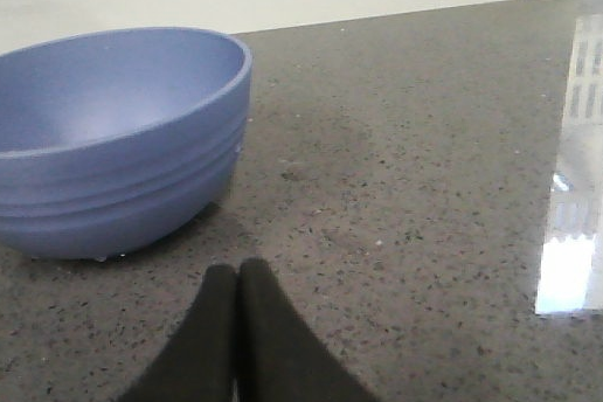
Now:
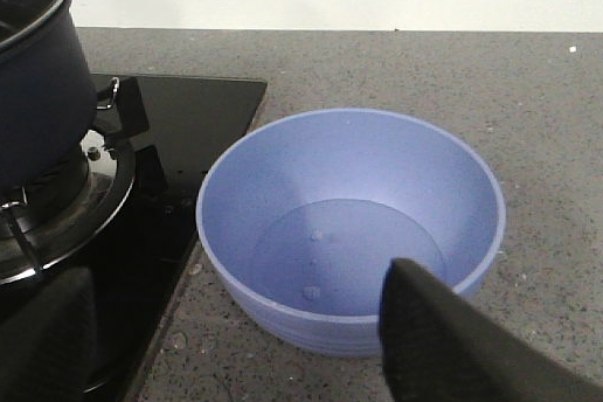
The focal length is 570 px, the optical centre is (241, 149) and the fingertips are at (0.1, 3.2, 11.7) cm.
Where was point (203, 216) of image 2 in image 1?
out of view
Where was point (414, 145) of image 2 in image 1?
[180, 58]
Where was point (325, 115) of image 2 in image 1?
[82, 40]
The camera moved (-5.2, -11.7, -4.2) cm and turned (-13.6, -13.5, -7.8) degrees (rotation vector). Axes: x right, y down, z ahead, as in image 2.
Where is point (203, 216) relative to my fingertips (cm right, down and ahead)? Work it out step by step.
Match in image 1: out of view, so can't triangulate
Depth ≈ 28.9 cm
Right of the camera = (x - centre x) × depth / focal length = (203 - 241) × 28.9 / 570 = -1.9 cm
Down from the camera = (y - centre y) × depth / focal length = (216 - 149) × 28.9 / 570 = 3.4 cm
Offset = (right, down, depth) - fingertips = (-1.9, 3.4, 28.9) - (0.1, 3.2, 11.7) = (-2.0, 0.2, 17.2) cm
Between the fingers? no
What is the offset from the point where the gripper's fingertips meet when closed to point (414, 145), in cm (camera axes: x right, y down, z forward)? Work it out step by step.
Match in image 1: (180, 58)
Lens distortion: small
With the camera's turn undone = (180, 58) rotated by (13.6, 13.5, 7.8) degrees = (339, -89)
Disparity in y = -89 - 145 = -234 px
Pixels from centre = -89 - 149 = -238 px
Depth = (focal length × move down - pixels from centre × move ahead) / disparity = (570 × (-11.7) - (-238) × (-4.2)) / (-234) = (-6669 - 999.6) / (-234) = -7668.6 / (-234) = 32.8 cm
Right of the camera = (x - centre x) × depth / focal length = (414 - 241) × 32.8 / 570 = 10.0 cm
Down from the camera = (y - centre y) × depth / focal length = (145 - 149) × 32.8 / 570 = -0.2 cm
Offset = (right, down, depth) - fingertips = (10.0, -0.2, 32.8) - (0.1, 3.2, 11.7) = (9.9, -3.4, 21.1) cm
Between the fingers? no
